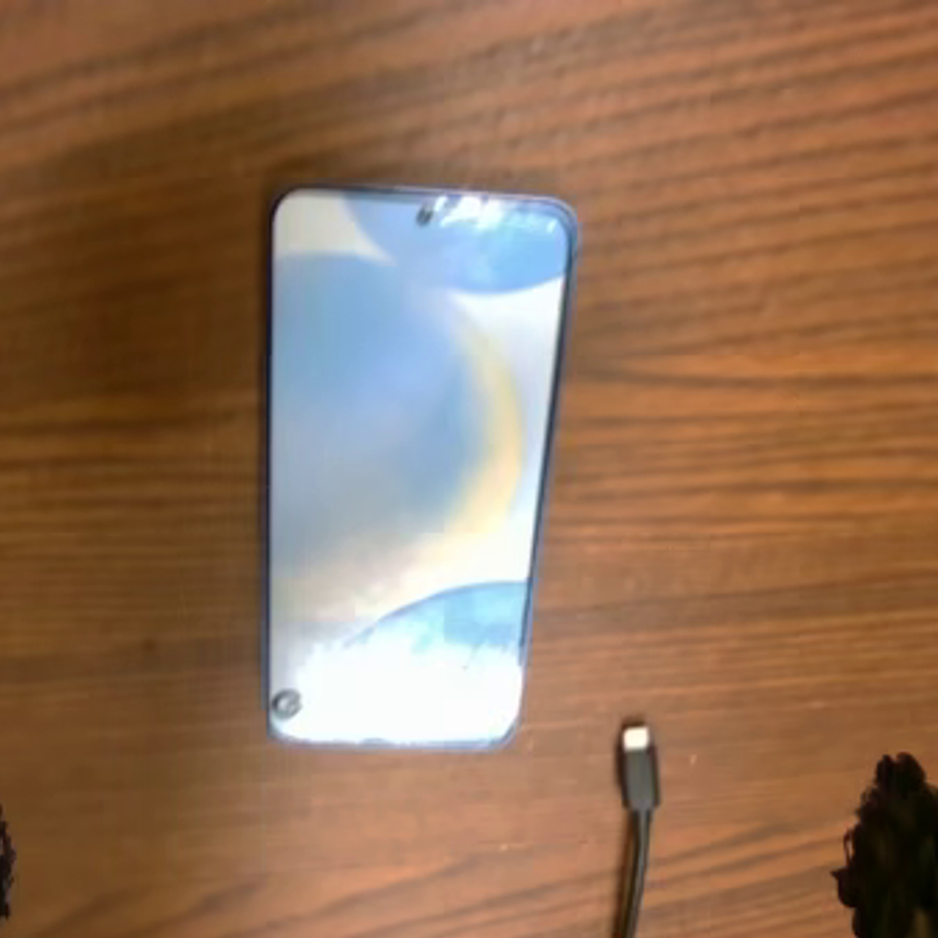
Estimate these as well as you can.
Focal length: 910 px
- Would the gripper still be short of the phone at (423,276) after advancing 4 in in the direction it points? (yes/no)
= yes
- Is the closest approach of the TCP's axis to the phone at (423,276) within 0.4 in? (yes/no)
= no
